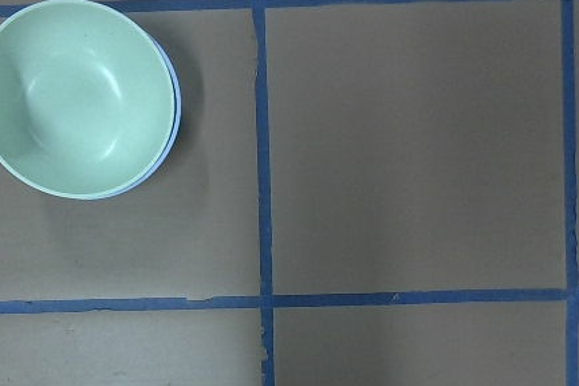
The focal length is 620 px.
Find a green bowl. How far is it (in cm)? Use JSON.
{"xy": [74, 91], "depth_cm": 49.3}
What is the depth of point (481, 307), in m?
0.492
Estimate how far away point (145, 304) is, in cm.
49.9
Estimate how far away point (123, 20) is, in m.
0.441
